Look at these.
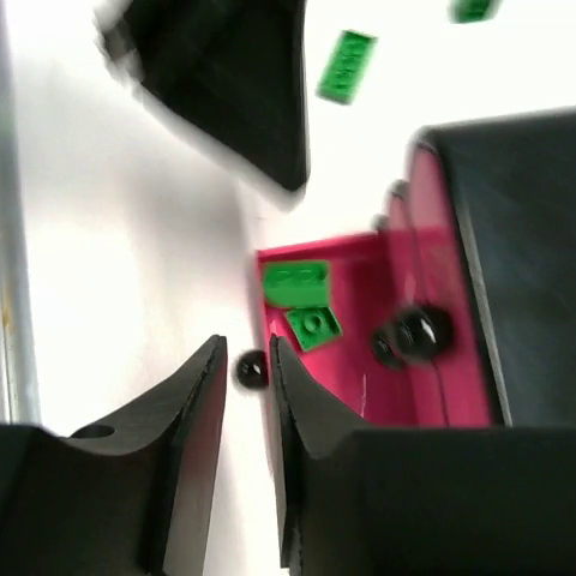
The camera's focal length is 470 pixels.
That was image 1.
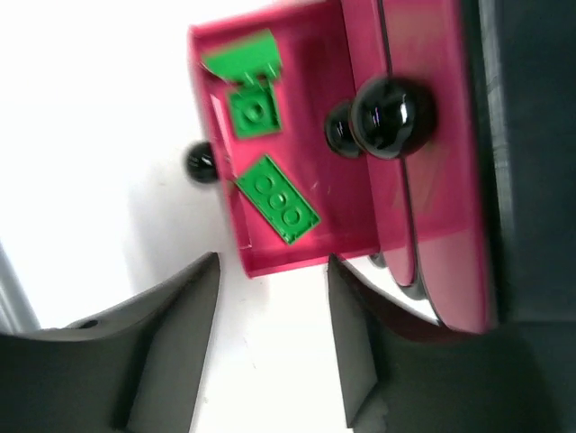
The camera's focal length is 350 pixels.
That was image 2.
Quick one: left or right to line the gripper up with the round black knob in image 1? right
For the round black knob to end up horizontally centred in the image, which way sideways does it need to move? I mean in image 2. left
